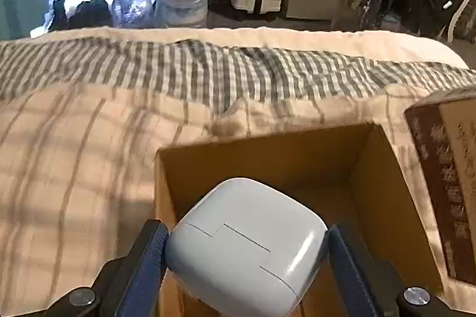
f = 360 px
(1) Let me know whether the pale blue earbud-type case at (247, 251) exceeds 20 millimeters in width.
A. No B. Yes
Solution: B
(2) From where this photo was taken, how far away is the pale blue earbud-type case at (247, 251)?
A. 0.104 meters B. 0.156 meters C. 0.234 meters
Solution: A
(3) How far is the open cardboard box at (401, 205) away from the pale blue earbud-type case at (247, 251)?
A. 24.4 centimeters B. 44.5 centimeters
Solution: A
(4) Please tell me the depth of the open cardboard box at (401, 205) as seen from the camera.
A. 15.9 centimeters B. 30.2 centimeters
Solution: B
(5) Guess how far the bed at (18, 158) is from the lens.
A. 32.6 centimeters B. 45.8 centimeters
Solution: A
